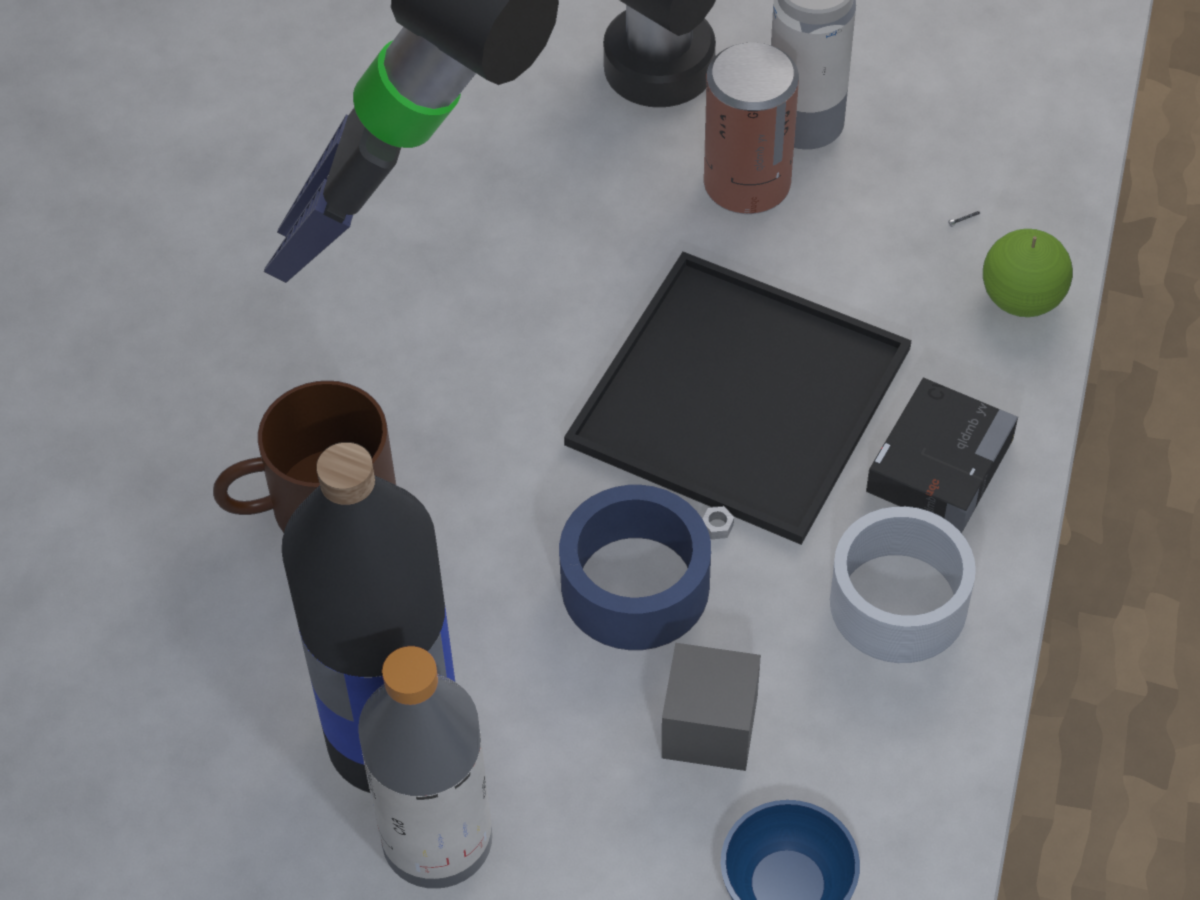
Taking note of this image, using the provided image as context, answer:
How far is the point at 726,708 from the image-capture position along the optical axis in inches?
59.43

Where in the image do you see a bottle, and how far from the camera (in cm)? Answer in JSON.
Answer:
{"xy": [361, 592], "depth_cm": 134.3}

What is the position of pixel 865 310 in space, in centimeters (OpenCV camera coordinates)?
(19.3, -10.1, 175.5)

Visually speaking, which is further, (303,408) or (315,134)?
(315,134)

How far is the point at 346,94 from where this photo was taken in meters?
1.884

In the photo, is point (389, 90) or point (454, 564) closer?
point (389, 90)

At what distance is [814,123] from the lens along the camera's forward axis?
1812 mm

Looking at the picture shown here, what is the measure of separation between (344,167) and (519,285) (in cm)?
31.4

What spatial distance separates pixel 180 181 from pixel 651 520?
48.2 centimetres

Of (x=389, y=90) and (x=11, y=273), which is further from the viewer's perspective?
(x=11, y=273)

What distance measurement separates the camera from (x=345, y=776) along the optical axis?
154.1 centimetres

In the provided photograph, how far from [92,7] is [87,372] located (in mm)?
367

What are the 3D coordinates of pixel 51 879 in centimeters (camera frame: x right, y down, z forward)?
(-34.3, 26.9, 151.1)

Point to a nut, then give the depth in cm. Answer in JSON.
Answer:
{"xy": [722, 516], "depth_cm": 165.0}

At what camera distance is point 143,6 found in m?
1.942

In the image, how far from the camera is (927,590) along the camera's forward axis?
1620 millimetres

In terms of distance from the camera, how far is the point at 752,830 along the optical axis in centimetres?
150.1

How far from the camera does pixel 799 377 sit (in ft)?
5.637

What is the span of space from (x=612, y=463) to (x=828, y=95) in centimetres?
33.6
